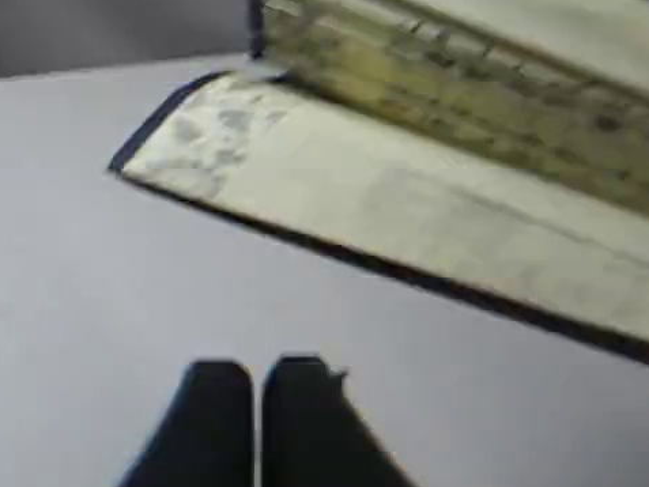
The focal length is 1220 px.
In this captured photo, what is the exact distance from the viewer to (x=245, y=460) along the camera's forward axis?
0.10m

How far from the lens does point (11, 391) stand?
0.40 metres

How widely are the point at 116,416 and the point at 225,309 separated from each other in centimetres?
7.0

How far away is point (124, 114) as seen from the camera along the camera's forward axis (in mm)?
555

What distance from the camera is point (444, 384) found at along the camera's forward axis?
455 mm

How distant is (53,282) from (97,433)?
0.250 ft

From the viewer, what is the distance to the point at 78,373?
415 mm

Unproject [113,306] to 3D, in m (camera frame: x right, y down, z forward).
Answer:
(-0.077, 0.023, 0.445)

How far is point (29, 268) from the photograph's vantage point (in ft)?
1.48

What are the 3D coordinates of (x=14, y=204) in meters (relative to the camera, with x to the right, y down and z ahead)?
(-0.124, -0.015, 0.483)

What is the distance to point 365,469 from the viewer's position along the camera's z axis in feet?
0.31

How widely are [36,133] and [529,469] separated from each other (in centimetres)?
25.1

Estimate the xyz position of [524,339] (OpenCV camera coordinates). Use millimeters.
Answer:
(77, 37, 489)

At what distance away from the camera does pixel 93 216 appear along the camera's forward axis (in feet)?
1.60

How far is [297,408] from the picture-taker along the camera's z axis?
0.345 ft
